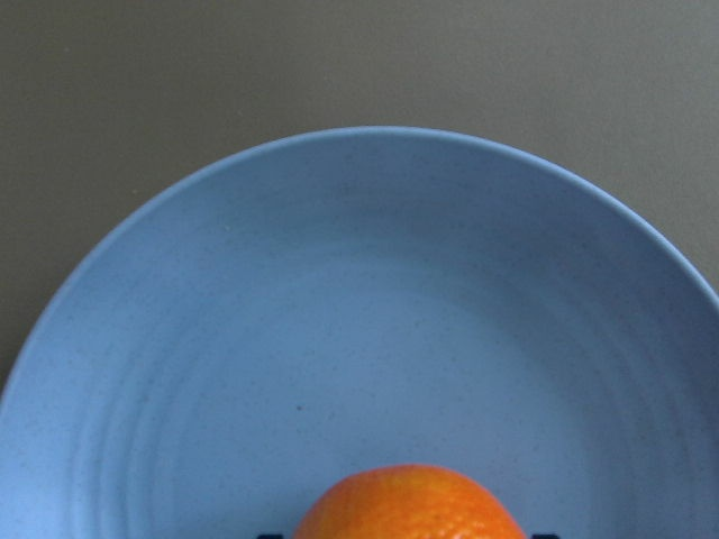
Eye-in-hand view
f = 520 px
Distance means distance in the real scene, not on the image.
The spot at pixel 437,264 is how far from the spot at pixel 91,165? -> approx. 12.7 cm
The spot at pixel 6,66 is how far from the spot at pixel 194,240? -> approx. 10.9 cm
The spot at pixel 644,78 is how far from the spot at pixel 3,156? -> approx. 22.8 cm
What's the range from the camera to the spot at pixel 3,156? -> approx. 18.7 cm
